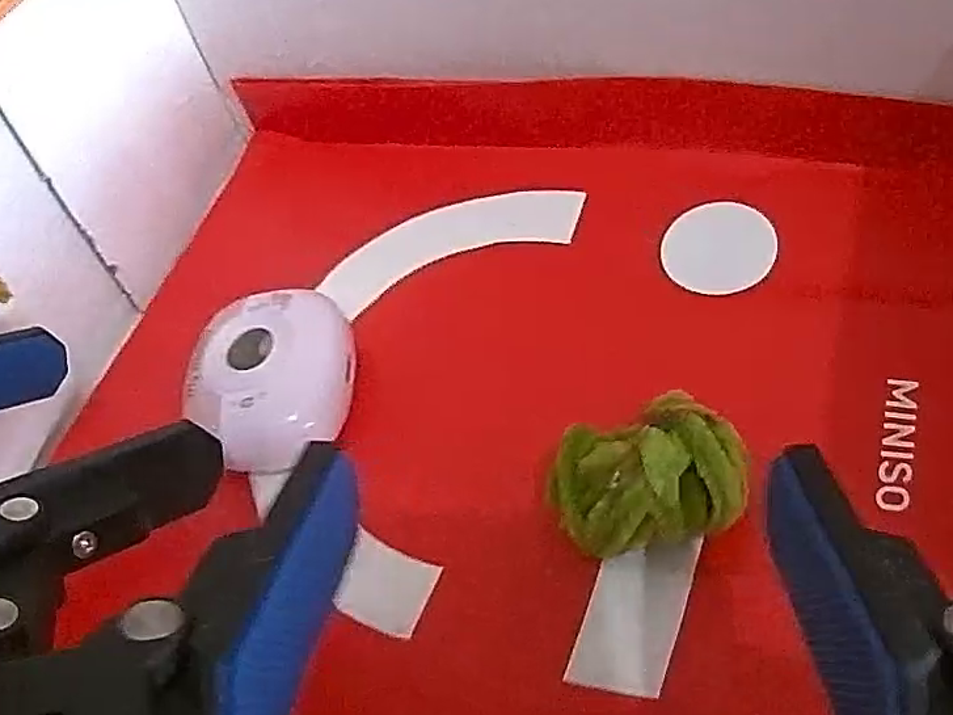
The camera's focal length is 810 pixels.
Q1. If a crop mistakenly cut the green fuzzy ball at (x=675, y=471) out of the photo, which half was kept, left or right?
A1. left

Q2. After turning this image 90 degrees to the left, is the green fuzzy ball in the top or bottom half?
A2. top

